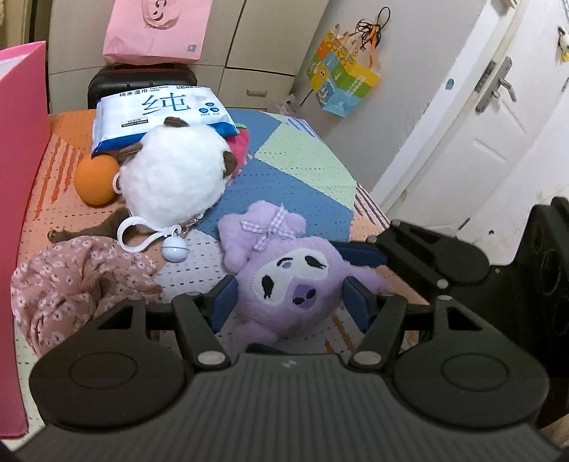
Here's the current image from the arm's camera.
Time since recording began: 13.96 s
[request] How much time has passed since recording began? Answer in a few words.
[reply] 13.96 s
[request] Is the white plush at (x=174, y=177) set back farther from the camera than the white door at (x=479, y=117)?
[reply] Nope
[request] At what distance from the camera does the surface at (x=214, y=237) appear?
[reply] 0.198 meters
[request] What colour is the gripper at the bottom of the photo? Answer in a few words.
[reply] black
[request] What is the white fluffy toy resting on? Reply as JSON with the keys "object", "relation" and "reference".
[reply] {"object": "white fluffy toy", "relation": "on", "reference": "table"}
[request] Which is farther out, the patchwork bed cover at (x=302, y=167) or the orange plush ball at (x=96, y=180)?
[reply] The patchwork bed cover
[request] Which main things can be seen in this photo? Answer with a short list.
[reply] plush toys, a white packet, a patterned table, bags, a door, a black gripper
